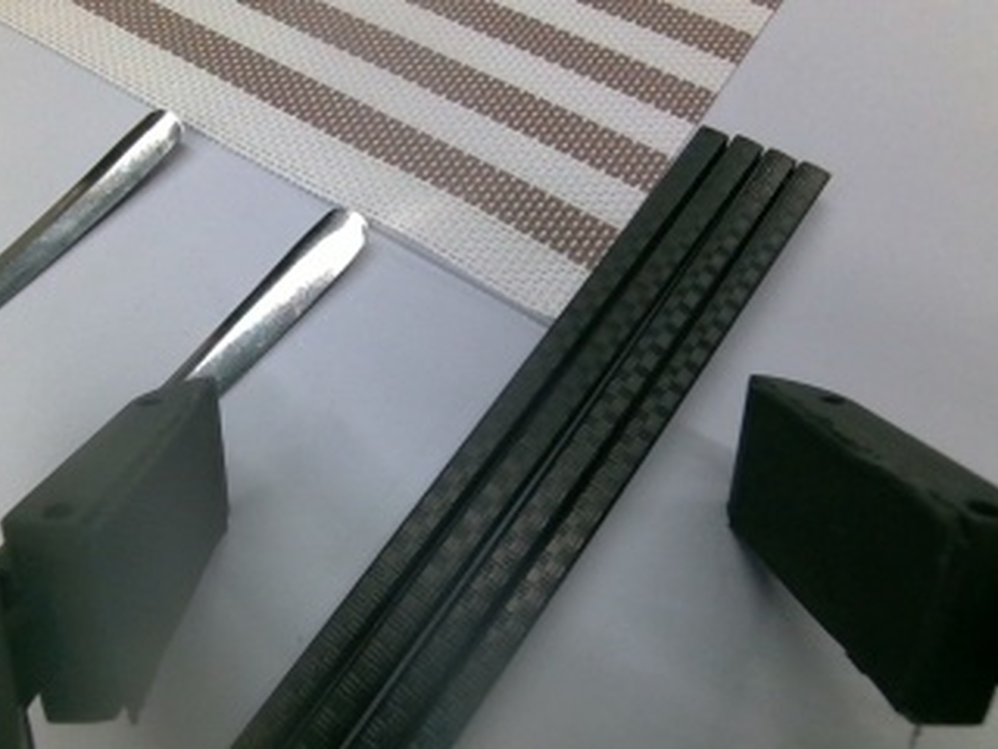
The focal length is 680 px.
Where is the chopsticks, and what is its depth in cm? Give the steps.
Pixel: (600, 376)
Opposite edges: (480, 423), (604, 517)
Span in the image = √((604 − 480)² + (517 − 423)²) = 156 px
Physical span ≈ 2.3 cm
Distance from the camera = focal length × physical span ÷ span in the image = 680 × 2.3 ÷ 156 = 10.0 cm
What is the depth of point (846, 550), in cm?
6.9
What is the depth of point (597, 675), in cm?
9.1
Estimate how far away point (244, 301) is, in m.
0.120
